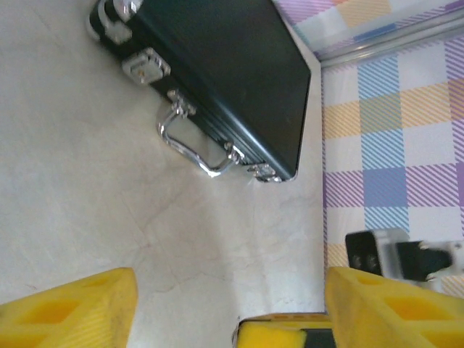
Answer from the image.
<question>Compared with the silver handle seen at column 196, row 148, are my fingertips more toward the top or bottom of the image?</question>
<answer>Bottom</answer>
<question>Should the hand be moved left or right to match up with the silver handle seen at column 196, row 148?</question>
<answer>Left</answer>
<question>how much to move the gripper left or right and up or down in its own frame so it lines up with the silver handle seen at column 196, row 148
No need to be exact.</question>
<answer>Left: 4 centimeters and down: 5 centimeters</answer>
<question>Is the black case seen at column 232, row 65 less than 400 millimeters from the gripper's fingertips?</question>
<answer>Yes</answer>
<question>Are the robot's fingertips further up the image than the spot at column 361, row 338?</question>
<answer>Yes</answer>
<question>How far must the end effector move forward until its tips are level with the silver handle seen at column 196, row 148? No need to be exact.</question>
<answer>Around 24 centimeters</answer>
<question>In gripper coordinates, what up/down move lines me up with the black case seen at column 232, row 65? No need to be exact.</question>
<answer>Up: 5 centimeters</answer>
